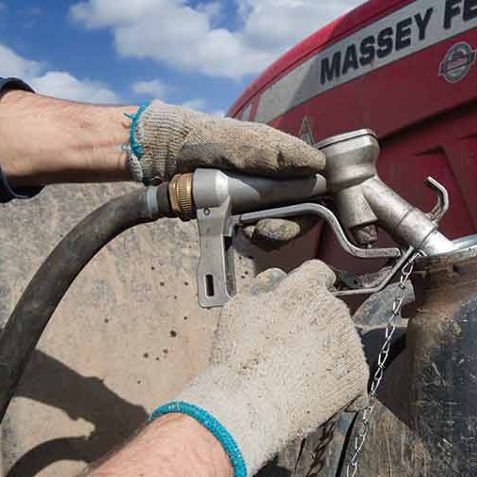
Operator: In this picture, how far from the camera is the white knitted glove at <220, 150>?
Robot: Looking through the camera, the white knitted glove at <220, 150> is about 98.4 centimeters away.
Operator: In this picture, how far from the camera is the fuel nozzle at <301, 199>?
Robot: Looking through the camera, the fuel nozzle at <301, 199> is about 99.0 centimeters away.
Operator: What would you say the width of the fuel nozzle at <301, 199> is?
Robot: The width across the fuel nozzle at <301, 199> works out to 13.3 centimeters.
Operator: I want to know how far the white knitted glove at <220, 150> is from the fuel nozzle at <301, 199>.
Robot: The straight-line distance between the white knitted glove at <220, 150> and the fuel nozzle at <301, 199> is 8.4 centimeters.
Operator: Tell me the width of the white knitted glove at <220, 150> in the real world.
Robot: Edge to edge, the white knitted glove at <220, 150> spans 10.1 centimeters.
